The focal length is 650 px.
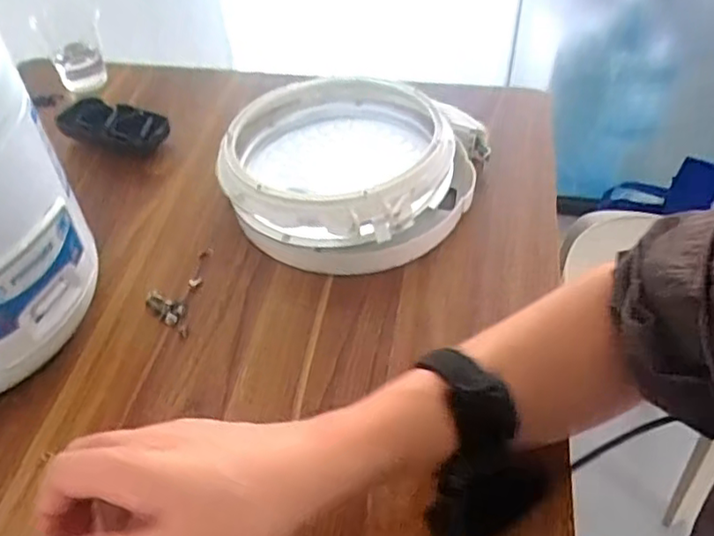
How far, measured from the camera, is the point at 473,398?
33.7 centimetres

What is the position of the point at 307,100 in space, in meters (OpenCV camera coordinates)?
(-0.054, -0.183, 0.707)

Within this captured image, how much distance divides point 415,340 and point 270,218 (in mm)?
151

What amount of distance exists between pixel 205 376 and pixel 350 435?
18.6 cm

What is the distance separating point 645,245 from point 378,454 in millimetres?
189

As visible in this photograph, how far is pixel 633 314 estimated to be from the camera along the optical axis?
0.340 metres

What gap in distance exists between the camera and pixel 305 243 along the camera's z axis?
1.651 feet

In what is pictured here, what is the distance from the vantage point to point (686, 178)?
1.570 metres

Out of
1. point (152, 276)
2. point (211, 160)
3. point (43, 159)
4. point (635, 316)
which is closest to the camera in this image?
point (635, 316)

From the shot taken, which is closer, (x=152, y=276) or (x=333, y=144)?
(x=152, y=276)

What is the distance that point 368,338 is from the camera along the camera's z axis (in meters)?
0.481

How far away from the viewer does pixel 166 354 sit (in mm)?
474

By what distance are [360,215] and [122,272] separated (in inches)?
8.03

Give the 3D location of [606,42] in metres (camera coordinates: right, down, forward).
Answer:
(0.515, -0.464, 1.337)

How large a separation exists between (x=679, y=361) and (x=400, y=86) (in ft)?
1.294

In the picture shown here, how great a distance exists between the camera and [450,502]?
1.149 feet

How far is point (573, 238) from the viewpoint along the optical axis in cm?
96.0

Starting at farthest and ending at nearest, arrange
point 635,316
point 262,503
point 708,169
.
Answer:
point 708,169 > point 635,316 > point 262,503

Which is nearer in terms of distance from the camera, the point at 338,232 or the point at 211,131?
the point at 338,232

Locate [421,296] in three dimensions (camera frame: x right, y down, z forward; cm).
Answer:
(5.1, 2.3, 51.3)

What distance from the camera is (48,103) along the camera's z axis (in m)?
0.738

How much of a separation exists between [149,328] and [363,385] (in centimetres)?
16.8

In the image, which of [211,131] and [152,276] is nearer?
[152,276]
